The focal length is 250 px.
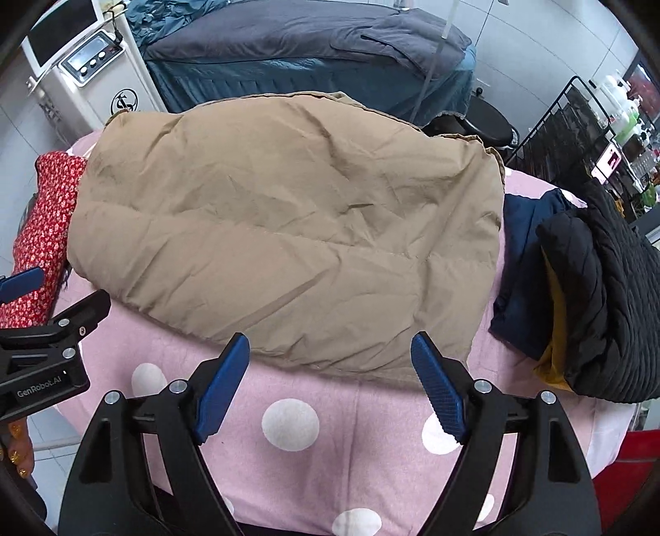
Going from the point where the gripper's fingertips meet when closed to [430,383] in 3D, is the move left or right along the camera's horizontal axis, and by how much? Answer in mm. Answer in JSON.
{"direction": "right", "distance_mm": 38}

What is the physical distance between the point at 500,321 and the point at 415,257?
202 mm

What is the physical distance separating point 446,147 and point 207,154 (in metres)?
0.248

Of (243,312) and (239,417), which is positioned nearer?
(243,312)

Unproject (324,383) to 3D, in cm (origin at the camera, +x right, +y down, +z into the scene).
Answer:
(-0.9, 14.2, 29.0)

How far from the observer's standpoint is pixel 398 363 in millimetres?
226

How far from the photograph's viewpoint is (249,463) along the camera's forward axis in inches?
9.80

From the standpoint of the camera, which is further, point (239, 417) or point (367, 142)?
point (239, 417)

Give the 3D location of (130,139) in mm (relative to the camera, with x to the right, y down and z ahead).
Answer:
(-274, -175, 231)

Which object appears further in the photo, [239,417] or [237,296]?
[239,417]

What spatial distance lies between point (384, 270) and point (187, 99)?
1.485 m

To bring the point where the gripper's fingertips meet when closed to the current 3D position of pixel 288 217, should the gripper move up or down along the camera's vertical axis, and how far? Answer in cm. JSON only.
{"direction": "up", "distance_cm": 8.2}

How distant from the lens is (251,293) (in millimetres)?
216

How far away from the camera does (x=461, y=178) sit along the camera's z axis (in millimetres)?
222

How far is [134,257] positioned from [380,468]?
393mm

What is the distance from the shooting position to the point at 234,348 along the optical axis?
0.312 feet

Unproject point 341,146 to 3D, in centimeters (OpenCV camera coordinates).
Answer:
(1.0, -11.2, 21.6)

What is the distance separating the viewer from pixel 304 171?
0.224 meters

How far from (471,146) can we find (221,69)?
3.743 feet

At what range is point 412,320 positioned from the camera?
222 mm

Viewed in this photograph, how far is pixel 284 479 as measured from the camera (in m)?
0.243

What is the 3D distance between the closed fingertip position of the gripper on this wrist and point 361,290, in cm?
9.7

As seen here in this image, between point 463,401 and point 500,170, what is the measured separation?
26.7 centimetres

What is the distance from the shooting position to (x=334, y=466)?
25.3 cm

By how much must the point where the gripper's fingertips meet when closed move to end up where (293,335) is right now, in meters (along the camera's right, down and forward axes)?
(-0.035, 0.023, 0.088)
